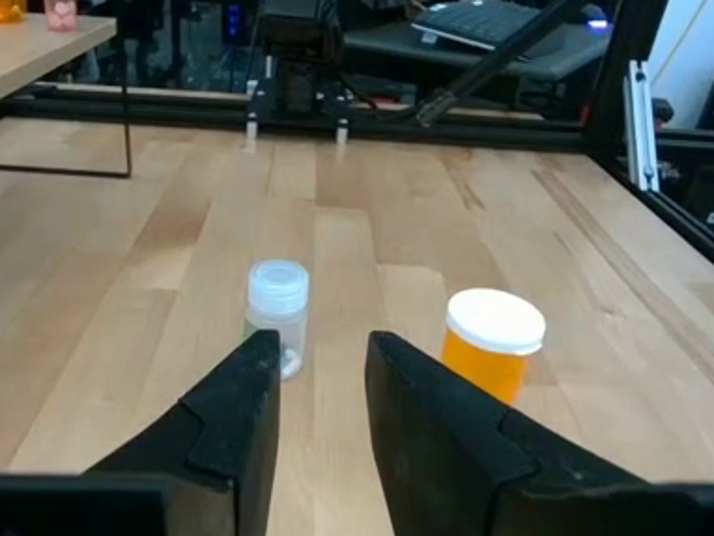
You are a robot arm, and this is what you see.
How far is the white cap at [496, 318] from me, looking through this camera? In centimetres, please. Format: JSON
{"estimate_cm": 28.3}
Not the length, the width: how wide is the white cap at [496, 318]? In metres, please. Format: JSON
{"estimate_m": 0.044}
